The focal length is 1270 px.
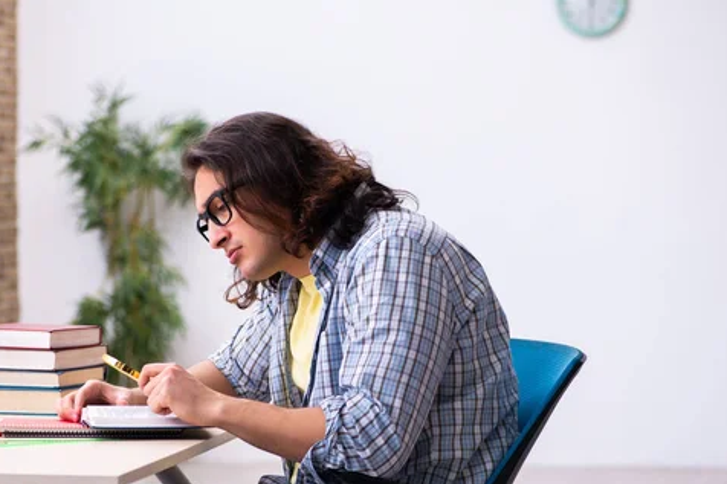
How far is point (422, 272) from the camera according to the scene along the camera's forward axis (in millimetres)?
2054

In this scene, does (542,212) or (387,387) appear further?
(542,212)

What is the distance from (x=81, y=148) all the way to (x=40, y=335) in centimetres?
362

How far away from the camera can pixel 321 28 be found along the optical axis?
6329 millimetres

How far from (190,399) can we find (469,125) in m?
4.31

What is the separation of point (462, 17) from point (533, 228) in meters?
1.09

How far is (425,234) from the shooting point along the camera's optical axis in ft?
6.95

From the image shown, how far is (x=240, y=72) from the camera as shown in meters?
6.39

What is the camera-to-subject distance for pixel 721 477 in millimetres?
5938

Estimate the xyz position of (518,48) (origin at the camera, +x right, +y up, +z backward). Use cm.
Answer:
(75, 94, -620)

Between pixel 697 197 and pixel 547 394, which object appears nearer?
pixel 547 394

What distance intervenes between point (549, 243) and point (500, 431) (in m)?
4.08

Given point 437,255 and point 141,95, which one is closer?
point 437,255

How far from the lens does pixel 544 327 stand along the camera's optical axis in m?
6.24

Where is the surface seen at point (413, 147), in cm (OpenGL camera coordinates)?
(24, 47, -629)

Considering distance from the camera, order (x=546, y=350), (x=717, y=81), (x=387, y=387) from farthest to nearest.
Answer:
(x=717, y=81) → (x=546, y=350) → (x=387, y=387)

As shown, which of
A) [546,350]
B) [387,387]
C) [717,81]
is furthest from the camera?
[717,81]

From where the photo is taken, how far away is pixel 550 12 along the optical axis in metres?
6.18

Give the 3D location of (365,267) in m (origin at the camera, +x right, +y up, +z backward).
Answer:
(0.00, -0.04, -2.08)

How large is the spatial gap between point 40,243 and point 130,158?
0.80m

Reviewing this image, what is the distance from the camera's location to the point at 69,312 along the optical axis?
6.47 m

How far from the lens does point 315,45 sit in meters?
6.34

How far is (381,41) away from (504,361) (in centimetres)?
428
